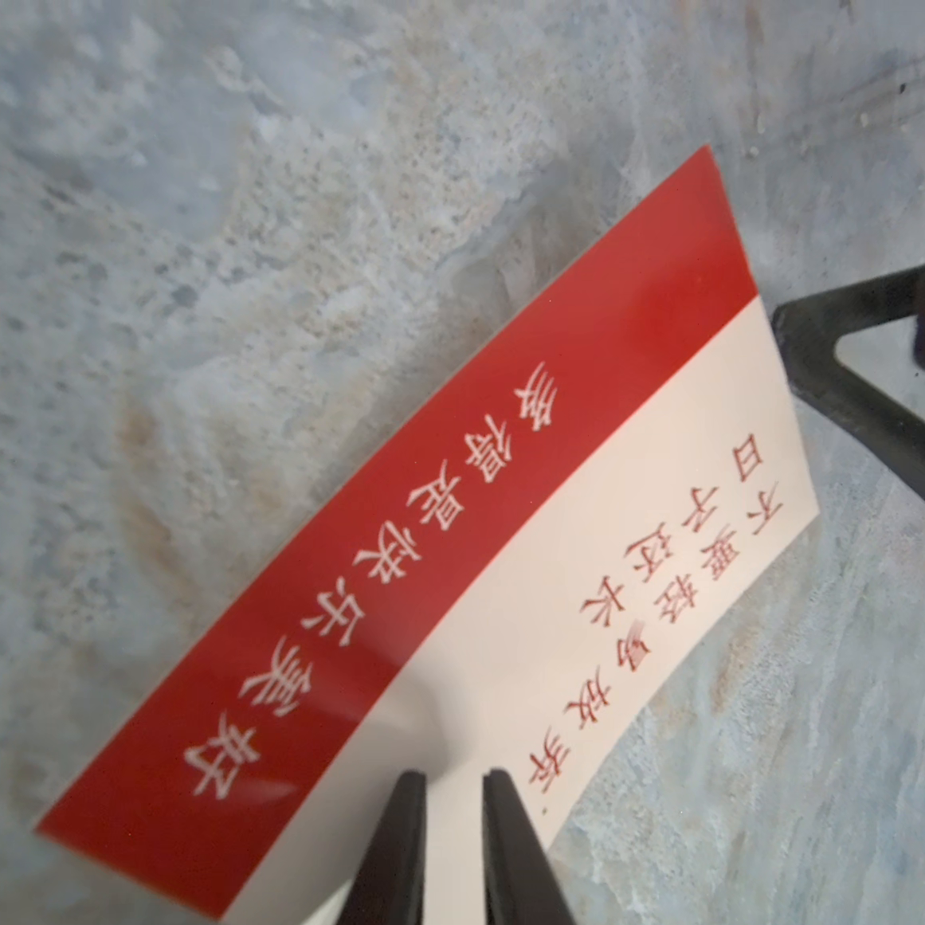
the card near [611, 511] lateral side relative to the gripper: Right
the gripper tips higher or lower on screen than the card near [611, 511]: Lower
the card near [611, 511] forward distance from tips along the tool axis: 38 mm
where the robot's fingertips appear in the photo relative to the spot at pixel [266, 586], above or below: Below
